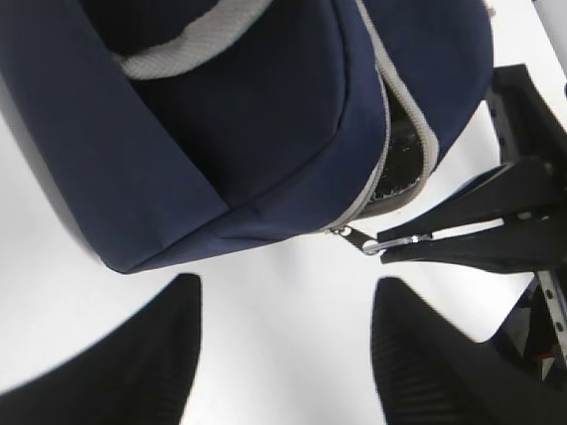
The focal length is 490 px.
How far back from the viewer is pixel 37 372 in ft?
0.907

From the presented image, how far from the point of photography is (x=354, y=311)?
41.2 cm

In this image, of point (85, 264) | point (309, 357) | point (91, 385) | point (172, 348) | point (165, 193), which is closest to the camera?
point (91, 385)

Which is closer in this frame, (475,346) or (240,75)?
(475,346)

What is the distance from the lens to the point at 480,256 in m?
0.208

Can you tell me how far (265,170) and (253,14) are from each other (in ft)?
0.188

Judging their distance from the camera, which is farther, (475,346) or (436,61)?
(436,61)

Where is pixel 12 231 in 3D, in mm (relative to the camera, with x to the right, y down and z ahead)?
(-154, 11, 280)

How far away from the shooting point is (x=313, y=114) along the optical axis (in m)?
0.165

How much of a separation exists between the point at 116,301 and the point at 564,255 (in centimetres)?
24.5

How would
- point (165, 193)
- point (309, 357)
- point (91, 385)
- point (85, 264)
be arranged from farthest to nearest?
point (309, 357) > point (85, 264) > point (165, 193) > point (91, 385)

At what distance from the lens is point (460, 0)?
22.7 centimetres

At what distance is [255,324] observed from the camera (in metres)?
0.358

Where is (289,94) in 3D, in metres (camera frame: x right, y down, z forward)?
(0.002, -0.041, 0.169)

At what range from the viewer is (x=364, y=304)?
1.376 ft

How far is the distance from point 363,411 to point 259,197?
0.893 ft

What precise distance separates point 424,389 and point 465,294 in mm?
439

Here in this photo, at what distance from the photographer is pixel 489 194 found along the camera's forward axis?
0.213 m

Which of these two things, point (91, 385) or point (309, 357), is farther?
point (309, 357)

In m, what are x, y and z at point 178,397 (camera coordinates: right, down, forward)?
(-0.021, 0.038, 0.101)

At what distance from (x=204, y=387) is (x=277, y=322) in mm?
71

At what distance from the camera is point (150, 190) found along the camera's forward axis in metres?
0.235

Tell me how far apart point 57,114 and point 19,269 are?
92mm
